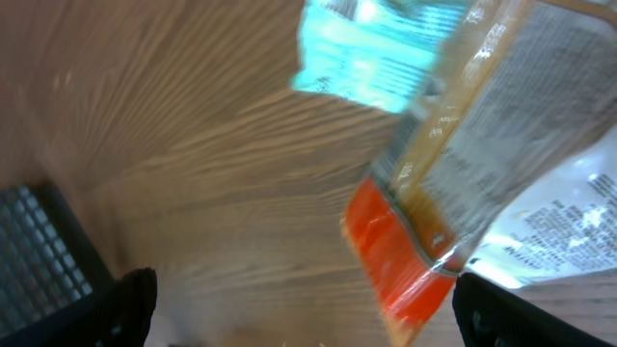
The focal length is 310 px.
To line up on the teal packet, the camera view shows the gripper should go up.
The teal packet lies ahead of the gripper tips, along the gripper axis, by 4 inches.
To line up with the teal packet, the gripper must shift right.
